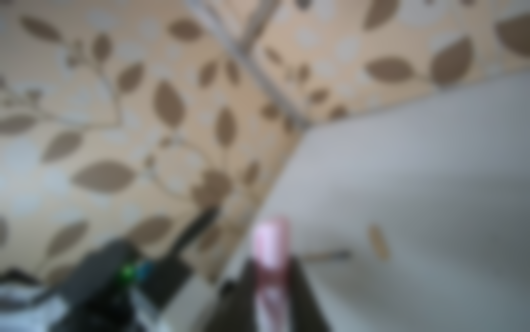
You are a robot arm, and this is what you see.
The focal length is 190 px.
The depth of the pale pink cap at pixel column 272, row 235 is 0.085 m.
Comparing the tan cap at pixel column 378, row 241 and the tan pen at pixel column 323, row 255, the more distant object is the tan pen.
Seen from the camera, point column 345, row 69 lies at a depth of 0.557 m.
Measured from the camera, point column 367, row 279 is 0.312 m away.
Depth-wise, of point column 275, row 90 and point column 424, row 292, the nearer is point column 424, row 292.
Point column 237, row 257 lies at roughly 0.652 m from the camera.
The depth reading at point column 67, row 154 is 0.538 m.
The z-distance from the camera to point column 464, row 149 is 0.318 m.
